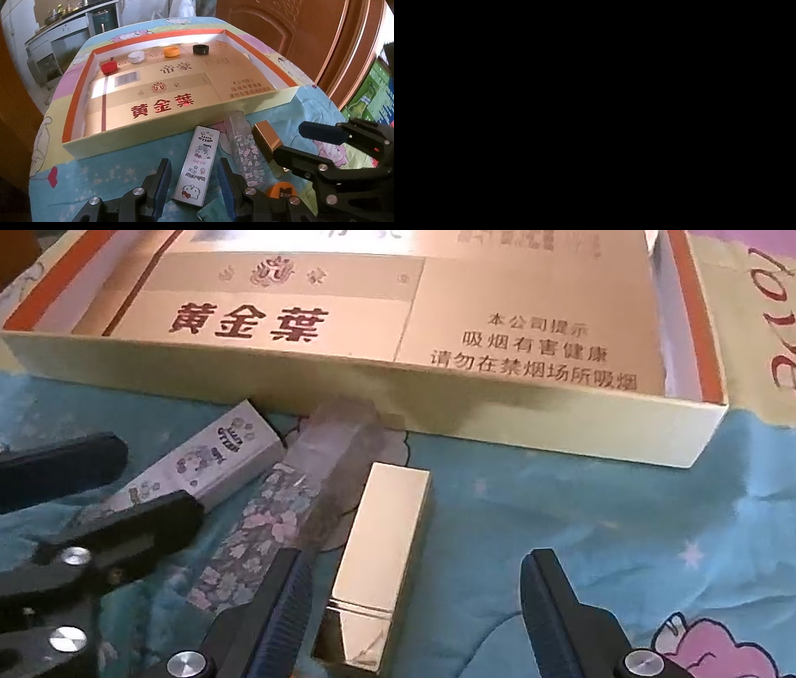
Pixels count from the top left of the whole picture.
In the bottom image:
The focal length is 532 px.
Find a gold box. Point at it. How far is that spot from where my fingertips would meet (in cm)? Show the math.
Where the fingertips would meet: at (426, 570), depth ≈ 12.9 cm
Gold box: at (380, 558), depth ≈ 13.6 cm
Ahead = object depth − fingertip depth = 13.6 − 12.9 = 0.7 cm
Right of the fingertips ≈ -1.2 cm
Down from the fingertips ≈ -0.1 cm
Total distance = √(ahead² + right² + down²) = √(0.7² + (-1.2)² + (-0.1)²) = 1.4 cm
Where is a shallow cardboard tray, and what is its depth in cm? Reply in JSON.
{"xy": [362, 398], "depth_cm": 17.0}
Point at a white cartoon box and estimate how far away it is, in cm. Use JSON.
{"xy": [212, 468], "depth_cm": 16.6}
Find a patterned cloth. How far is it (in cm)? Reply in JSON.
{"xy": [731, 522], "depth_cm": 14.9}
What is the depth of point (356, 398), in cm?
17.1
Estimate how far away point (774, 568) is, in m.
0.139
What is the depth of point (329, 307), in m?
0.219
